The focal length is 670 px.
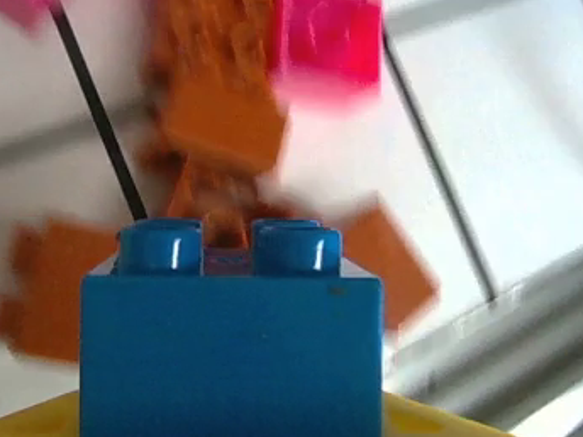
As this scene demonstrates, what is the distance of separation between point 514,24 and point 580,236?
80mm

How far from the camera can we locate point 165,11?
6.91 inches

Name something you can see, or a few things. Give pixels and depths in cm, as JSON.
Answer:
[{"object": "blue brick", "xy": [229, 405], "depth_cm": 6.9}]

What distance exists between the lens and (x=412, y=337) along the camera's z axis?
0.215m

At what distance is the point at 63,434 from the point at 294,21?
0.140 metres

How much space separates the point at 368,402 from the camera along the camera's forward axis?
0.234 ft

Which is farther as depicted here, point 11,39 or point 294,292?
point 11,39

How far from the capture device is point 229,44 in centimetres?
17.8

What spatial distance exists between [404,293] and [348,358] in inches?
4.38

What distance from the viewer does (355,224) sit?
6.95 inches

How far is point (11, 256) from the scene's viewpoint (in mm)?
167

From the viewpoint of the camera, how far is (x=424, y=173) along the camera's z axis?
8.89 inches

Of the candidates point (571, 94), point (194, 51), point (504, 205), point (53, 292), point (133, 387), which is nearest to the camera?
point (133, 387)

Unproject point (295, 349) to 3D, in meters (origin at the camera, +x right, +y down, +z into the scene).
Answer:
(0.000, 0.013, 0.069)

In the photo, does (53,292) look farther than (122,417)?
Yes

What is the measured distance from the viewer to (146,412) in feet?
0.223

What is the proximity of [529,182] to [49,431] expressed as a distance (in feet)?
0.670

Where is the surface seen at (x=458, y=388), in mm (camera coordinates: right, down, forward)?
(51, 53, 220)
